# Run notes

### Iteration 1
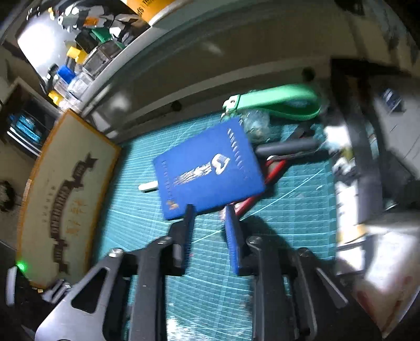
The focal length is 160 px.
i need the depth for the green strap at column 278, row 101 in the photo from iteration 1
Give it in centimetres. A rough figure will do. 13
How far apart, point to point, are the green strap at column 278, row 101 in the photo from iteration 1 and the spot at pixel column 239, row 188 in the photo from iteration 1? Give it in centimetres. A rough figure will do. 9

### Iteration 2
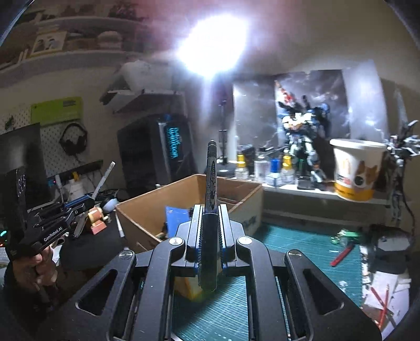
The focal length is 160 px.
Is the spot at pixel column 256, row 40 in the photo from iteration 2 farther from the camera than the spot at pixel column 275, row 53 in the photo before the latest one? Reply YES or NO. YES.
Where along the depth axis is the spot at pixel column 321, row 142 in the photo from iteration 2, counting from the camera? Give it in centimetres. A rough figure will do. 38
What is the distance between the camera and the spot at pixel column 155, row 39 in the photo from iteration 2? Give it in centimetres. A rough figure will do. 63
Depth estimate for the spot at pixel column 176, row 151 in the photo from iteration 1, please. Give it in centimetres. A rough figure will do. 16
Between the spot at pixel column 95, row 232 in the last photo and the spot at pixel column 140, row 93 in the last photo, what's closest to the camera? spot at pixel column 95, row 232 in the last photo
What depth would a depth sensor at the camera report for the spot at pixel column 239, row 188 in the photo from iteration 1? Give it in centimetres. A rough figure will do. 13
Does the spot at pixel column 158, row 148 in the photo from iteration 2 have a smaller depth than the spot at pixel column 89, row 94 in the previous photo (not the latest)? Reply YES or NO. NO.
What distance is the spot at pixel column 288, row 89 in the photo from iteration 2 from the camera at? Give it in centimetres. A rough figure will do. 49
